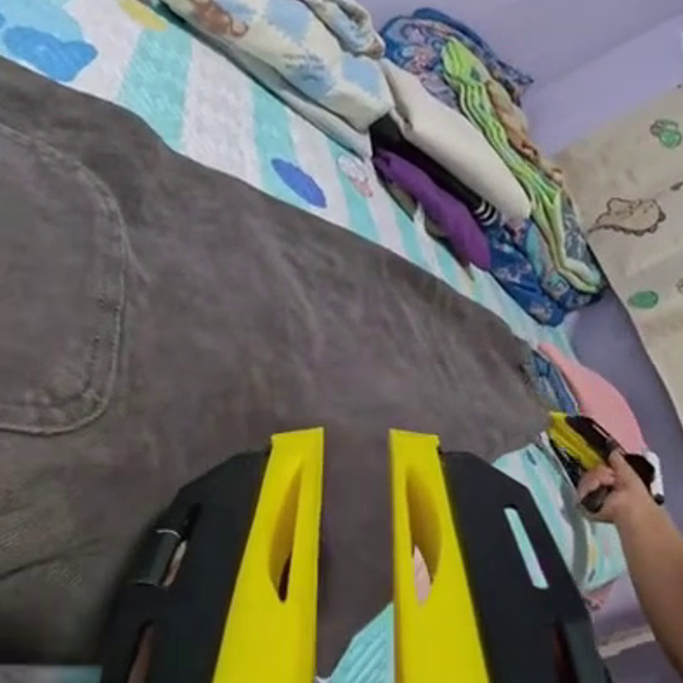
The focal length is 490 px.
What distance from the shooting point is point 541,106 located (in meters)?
2.01

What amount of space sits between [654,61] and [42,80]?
7.917 ft

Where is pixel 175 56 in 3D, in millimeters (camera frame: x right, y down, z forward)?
(-203, -357, 538)

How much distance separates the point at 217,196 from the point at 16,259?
0.747ft

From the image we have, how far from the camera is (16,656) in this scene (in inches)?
5.06

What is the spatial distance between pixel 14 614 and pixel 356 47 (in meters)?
0.90

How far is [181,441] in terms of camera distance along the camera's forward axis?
0.23 m

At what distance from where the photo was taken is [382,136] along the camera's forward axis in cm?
89.1

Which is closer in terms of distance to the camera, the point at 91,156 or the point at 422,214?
the point at 91,156

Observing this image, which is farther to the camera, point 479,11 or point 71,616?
point 479,11

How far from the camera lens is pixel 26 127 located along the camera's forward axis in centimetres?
25.0

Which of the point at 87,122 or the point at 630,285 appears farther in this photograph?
the point at 630,285

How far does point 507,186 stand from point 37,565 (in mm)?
1127

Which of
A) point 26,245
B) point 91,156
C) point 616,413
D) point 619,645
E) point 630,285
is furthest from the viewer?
point 630,285

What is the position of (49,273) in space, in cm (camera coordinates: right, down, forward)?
(-13.5, -3.6, 20.4)

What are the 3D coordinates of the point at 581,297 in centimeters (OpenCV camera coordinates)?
(84.2, -18.0, 160.1)

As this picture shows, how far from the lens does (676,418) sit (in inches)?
49.62

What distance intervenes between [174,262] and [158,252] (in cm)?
1.2

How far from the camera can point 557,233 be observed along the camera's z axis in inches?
51.94

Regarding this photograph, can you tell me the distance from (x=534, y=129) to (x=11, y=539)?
231.6 cm

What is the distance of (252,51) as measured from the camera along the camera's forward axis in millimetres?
654

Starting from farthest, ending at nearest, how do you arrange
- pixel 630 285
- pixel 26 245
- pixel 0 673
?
pixel 630 285 > pixel 26 245 > pixel 0 673

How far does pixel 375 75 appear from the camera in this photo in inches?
32.49
